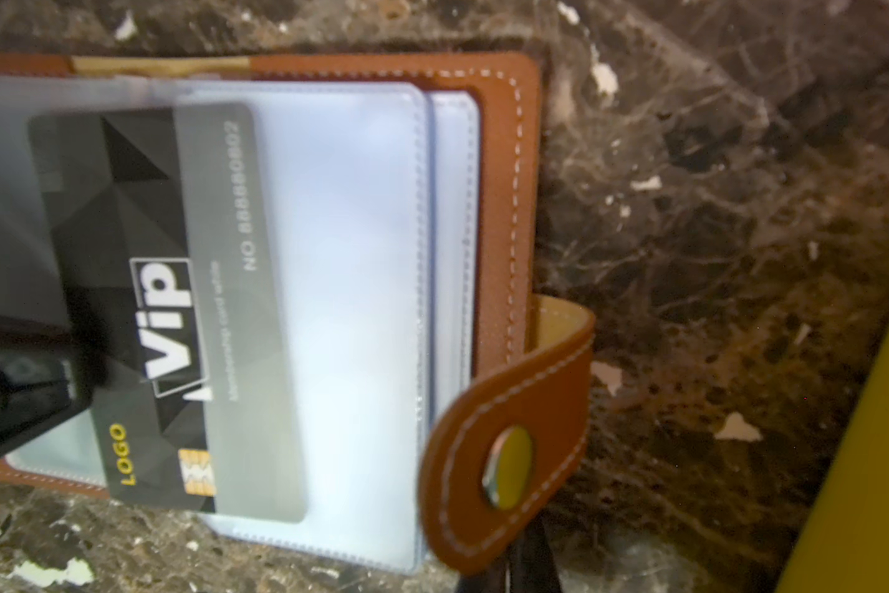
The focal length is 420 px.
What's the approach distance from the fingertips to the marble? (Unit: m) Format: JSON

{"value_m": 0.019}

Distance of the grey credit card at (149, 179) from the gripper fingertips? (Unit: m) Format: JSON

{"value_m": 0.101}

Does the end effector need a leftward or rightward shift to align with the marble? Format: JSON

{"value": "right"}

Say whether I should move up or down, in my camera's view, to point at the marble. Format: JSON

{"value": "up"}

